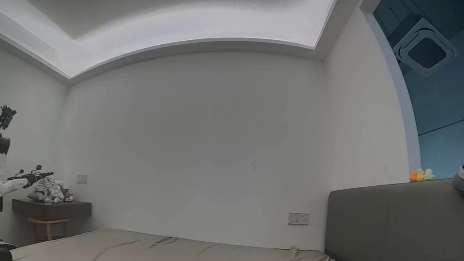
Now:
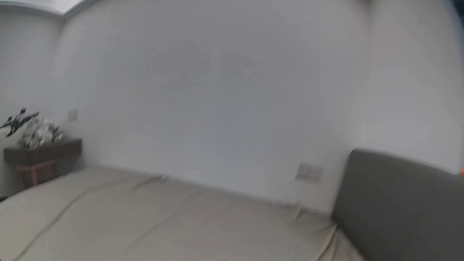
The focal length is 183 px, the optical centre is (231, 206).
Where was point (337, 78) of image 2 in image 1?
[308, 136]
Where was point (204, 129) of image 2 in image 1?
[206, 194]
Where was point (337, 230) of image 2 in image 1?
[331, 260]
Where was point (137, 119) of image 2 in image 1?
[146, 187]
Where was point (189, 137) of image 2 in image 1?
[194, 201]
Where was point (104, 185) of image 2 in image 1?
[121, 243]
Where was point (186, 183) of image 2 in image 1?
[194, 242]
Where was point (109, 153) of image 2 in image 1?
[119, 217]
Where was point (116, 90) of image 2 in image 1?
[125, 159]
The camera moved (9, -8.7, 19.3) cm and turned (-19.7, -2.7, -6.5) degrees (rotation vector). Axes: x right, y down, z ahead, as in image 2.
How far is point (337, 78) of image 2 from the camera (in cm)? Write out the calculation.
Match in image 1: (308, 136)
Lens distortion: too large to triangulate
Depth by eye ≈ 89.6 cm
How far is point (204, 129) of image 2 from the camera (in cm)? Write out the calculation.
Match in image 1: (206, 194)
Lens distortion: too large to triangulate
Depth by eye ≈ 116.0 cm
